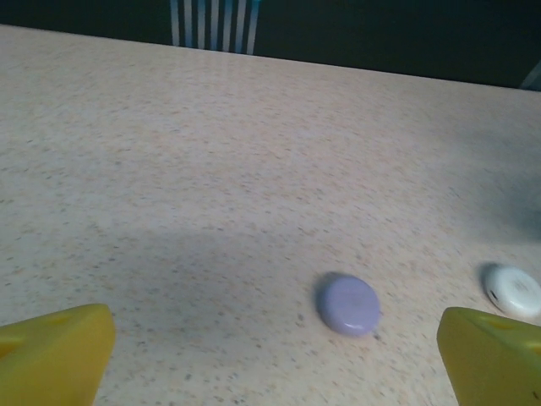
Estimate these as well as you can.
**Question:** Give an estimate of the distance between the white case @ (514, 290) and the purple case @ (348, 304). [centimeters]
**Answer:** 16.1 cm

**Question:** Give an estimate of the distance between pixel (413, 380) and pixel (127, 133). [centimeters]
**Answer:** 36.1 cm

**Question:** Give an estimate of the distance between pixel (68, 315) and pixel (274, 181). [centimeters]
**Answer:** 28.3 cm

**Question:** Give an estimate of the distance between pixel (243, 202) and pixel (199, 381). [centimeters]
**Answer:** 16.2 cm

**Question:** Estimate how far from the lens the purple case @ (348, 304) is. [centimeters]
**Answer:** 26.0 cm

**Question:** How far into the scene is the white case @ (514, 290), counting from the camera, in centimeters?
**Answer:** 29.3 cm

